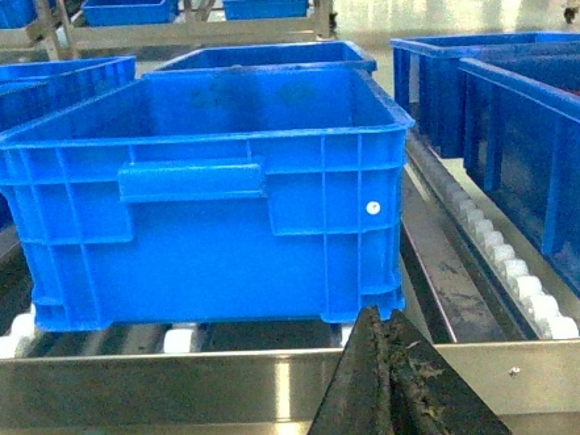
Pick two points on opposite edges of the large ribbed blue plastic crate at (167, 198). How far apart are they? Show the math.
Real span: about 28.9 cm
Edge pixels: (9, 204), (399, 191)
Span in pixels = sqrt((399 - 9)^2 + (204 - 191)^2) = 390 px
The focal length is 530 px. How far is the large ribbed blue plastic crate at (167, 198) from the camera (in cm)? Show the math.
Distance from the camera = focal length * real span / span in pixels = 530 * 28.9 / 390 = 39.3 cm
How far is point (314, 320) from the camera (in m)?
0.448
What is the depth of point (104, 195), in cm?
38.2
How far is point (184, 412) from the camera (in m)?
0.411
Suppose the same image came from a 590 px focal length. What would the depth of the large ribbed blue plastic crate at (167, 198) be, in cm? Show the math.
Distance from the camera = focal length * real span / span in pixels = 590 * 28.9 / 390 = 43.7 cm
